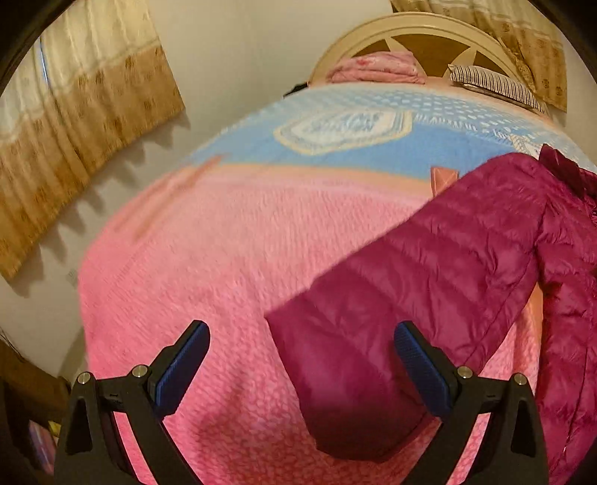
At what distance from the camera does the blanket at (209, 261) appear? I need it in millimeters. 244 mm
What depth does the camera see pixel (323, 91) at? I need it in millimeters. 869 mm
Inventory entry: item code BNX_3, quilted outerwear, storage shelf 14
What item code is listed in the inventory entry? The item code listed is BNX_3.
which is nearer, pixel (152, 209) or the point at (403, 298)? The point at (403, 298)
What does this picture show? It shows a magenta puffer jacket lying on a bed with a pink and blue cover, with two dark gripper fingers in the foreground.
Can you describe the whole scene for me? This is a bedroom seen through a wide, curved view, with a large bed covered in pink and blue fabric. A quilted magenta jacket is spread on the bed, and a striped pillow and a folded pink cloth sit near the rounded headboard. Beige and gold patterned curtains hang against pale walls, and two black gripper fingers with blue pads reach in from below.
